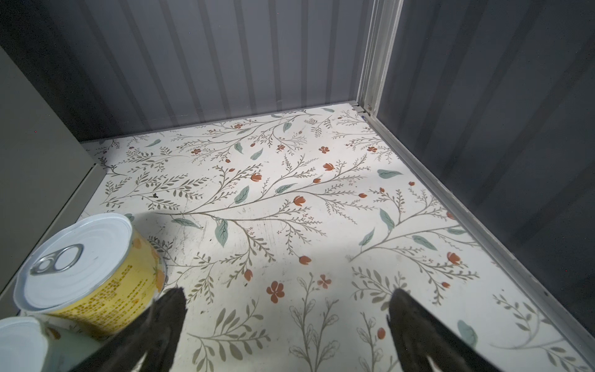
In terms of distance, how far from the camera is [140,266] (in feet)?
0.568

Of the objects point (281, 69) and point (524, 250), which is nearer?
point (524, 250)

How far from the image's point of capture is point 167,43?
1.170 feet

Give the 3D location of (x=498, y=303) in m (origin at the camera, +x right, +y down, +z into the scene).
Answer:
(0.178, 0.096, 0.175)

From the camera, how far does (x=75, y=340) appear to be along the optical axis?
0.459ft

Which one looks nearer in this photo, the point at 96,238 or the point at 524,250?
the point at 96,238

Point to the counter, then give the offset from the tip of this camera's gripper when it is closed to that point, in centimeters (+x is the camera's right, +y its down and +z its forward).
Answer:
(285, 229), offset (0.0, 0.1, 14.2)

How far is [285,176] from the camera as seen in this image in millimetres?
297

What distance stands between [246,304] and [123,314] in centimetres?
9.8

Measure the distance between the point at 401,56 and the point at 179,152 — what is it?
42.2 cm

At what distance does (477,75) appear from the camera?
25.3 cm

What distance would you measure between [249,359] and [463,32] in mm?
406

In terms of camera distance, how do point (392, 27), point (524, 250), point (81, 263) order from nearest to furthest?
point (81, 263)
point (524, 250)
point (392, 27)

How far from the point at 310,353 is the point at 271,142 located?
0.908 ft

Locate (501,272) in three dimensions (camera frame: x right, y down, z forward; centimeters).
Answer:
(19.8, 7.9, 19.1)

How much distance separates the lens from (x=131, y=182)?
0.308m

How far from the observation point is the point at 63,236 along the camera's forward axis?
0.572 ft

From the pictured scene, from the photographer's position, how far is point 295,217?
248mm
